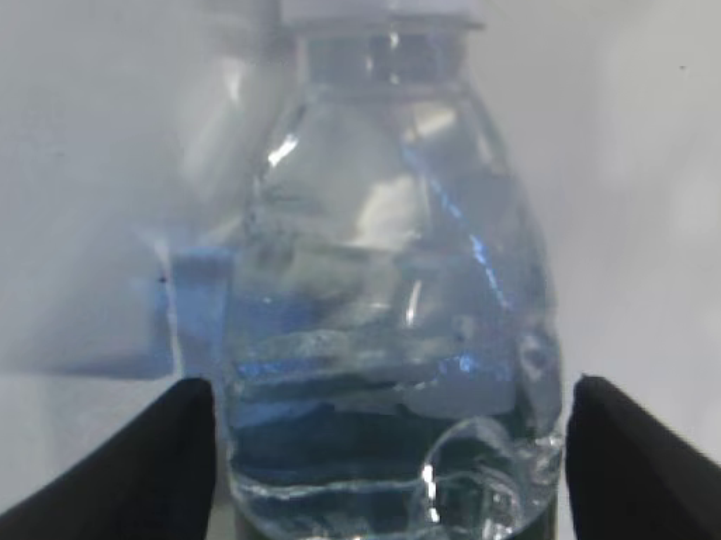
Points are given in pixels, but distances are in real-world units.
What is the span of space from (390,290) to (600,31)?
0.289 feet

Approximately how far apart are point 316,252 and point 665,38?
11.2 centimetres

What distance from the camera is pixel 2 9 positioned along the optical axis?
112mm

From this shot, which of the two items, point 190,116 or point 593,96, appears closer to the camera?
point 190,116

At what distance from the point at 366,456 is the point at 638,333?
0.121m

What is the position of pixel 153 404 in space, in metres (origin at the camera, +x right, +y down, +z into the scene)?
(-0.032, 0.020, 0.108)

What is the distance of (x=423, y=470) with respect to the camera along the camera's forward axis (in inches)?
4.12

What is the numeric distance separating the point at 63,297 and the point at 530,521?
89 millimetres

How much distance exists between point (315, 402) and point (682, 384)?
0.147m

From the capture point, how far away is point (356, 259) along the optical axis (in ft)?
0.430

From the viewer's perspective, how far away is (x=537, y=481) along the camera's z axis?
0.368 ft

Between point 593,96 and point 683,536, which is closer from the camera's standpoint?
point 683,536

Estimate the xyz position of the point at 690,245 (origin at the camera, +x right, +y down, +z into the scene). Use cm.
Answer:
(9.5, -0.7, 19.7)

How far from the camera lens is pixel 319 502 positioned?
108 mm

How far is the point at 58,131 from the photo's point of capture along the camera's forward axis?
0.120 m

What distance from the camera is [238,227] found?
0.137 m

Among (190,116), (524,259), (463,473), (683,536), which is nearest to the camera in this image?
(683,536)

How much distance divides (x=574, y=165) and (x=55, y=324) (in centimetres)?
12.2

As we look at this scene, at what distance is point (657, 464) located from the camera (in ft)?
0.290

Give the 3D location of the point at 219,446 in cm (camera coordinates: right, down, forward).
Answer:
(-2.5, 3.2, 12.7)

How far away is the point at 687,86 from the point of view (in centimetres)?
18.2

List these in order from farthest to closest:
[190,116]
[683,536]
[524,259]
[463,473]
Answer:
[524,259], [190,116], [463,473], [683,536]
